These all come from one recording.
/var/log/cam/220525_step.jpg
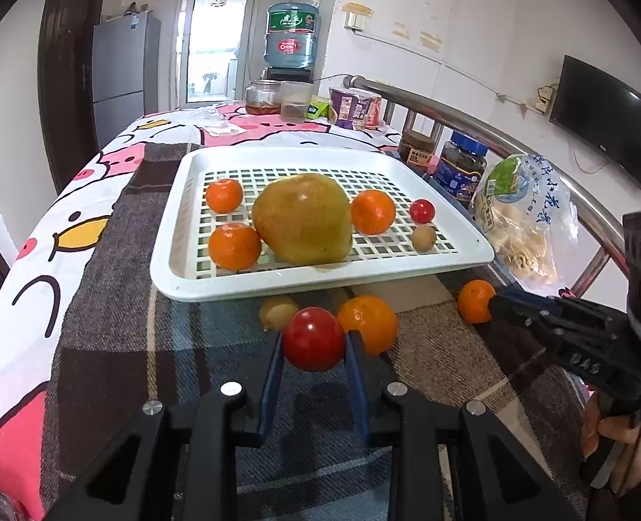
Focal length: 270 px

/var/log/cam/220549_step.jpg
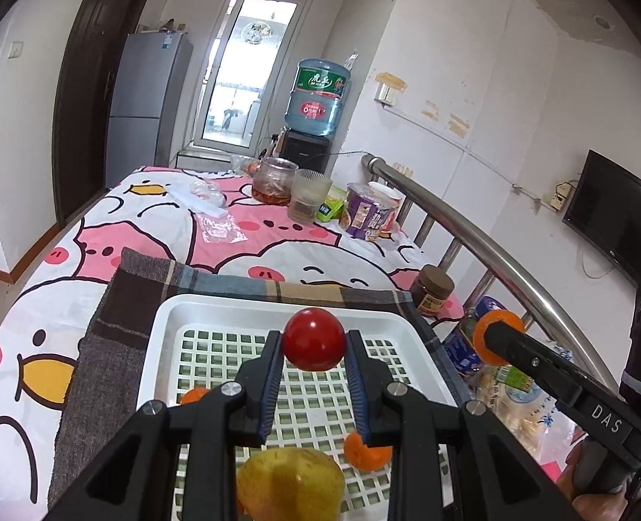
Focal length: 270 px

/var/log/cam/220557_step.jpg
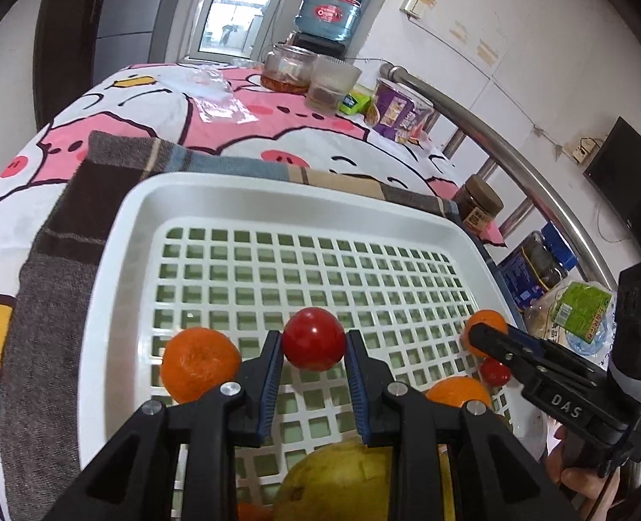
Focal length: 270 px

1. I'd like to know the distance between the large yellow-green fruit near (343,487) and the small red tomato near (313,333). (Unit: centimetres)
6.2cm
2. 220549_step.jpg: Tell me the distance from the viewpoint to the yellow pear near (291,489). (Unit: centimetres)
10.9cm
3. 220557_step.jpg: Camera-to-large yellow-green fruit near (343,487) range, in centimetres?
5.8cm
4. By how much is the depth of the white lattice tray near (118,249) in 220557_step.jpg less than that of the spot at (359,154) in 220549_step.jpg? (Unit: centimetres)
103.4cm
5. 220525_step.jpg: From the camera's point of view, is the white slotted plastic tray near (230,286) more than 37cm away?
No
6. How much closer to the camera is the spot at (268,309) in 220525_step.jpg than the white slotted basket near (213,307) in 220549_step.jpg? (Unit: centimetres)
10.5cm
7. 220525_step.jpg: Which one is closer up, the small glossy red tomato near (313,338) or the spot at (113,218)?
The small glossy red tomato near (313,338)
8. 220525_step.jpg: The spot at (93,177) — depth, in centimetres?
30.7cm
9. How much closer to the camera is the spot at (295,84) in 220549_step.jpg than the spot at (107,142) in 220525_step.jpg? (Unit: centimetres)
51.0cm
